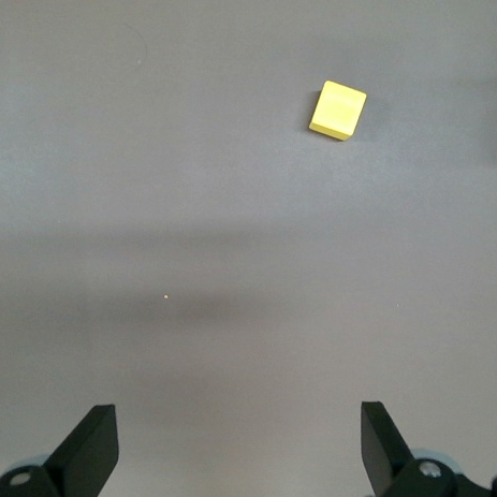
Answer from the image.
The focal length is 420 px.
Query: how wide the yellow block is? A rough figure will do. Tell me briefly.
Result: 5 centimetres or so.
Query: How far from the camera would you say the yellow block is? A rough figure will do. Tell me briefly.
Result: Depth: 48 centimetres.
